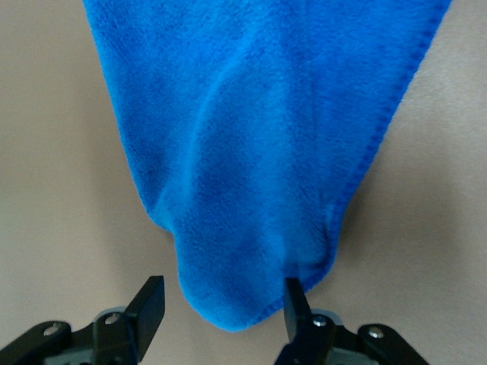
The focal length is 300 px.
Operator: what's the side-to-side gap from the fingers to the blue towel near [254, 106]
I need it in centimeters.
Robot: Right 1.5cm
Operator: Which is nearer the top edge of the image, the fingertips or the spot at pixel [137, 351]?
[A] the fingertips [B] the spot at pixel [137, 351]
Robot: [A]
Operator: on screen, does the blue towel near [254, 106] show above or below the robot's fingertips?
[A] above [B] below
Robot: [A]
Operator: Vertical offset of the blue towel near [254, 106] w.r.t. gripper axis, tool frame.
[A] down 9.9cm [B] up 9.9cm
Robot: [B]
